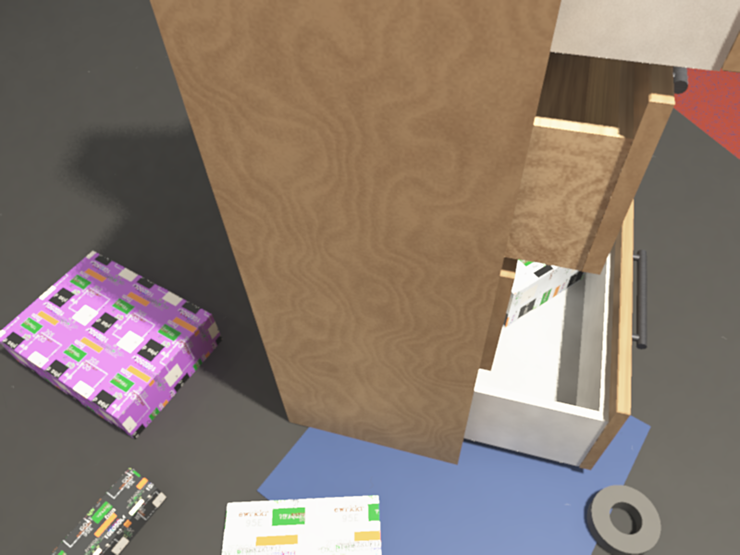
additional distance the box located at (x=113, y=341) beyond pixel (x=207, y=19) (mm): 405
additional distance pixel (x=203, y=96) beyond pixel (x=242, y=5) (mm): 53
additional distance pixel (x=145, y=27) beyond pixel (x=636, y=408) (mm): 576
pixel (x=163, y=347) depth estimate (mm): 698
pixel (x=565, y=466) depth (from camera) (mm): 652
